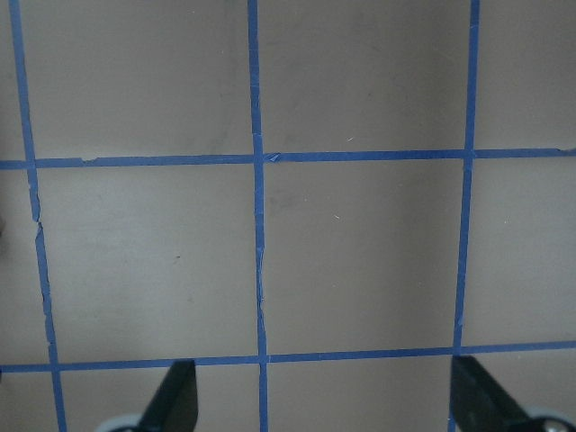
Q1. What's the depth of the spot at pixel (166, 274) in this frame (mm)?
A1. 475 millimeters

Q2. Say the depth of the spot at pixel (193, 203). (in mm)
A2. 463 millimeters

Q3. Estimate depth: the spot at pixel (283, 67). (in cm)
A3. 44 centimeters

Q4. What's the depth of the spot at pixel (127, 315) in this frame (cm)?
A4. 48 centimeters

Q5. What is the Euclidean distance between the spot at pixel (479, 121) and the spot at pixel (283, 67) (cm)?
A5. 22 centimeters

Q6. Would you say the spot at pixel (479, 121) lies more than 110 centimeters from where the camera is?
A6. no

